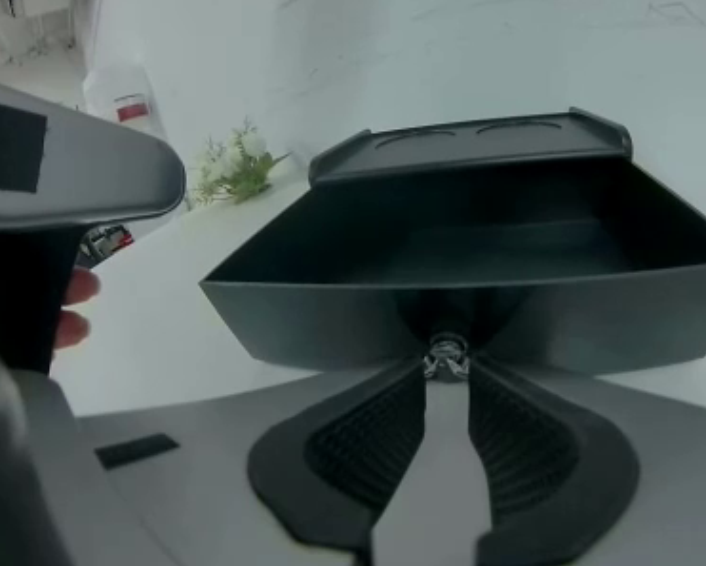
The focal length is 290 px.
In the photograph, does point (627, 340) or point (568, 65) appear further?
point (568, 65)

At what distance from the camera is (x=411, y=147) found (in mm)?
213

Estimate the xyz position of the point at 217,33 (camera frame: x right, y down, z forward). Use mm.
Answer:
(-344, -515, 500)

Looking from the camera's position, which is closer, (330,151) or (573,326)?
(573,326)

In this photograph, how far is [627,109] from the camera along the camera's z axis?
15.4cm

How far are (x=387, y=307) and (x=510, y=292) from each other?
5.0 cm

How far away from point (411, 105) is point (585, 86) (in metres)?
0.21

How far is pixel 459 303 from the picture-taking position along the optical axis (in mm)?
108

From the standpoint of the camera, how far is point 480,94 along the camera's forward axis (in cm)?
24.8

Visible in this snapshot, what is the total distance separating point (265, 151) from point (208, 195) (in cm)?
12.2

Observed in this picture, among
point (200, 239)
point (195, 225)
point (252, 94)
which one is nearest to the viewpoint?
point (200, 239)

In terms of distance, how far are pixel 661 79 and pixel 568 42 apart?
99 millimetres

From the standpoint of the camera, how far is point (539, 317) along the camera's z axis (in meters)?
0.10

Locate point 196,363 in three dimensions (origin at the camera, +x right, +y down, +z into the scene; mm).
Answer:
(-119, 63, 225)

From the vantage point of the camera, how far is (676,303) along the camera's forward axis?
0.07 meters

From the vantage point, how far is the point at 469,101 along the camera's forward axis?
26.3 centimetres

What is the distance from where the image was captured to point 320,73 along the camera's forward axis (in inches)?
15.05

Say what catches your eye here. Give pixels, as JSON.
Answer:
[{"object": "knob", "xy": [446, 355]}]
